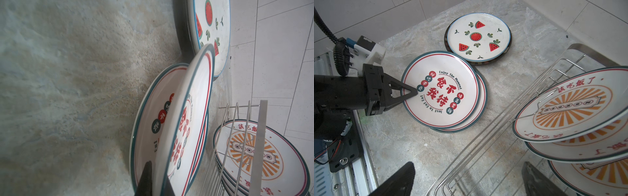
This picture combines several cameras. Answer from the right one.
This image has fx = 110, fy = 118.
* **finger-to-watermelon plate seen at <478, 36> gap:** 39.5 cm.
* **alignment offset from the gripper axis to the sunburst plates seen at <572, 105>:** Right 18.4 cm and up 0.4 cm.
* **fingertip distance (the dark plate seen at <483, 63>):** 29.5 cm.
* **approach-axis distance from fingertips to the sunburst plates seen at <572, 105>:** 10.4 cm.
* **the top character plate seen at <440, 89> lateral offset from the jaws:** Left 6.5 cm.
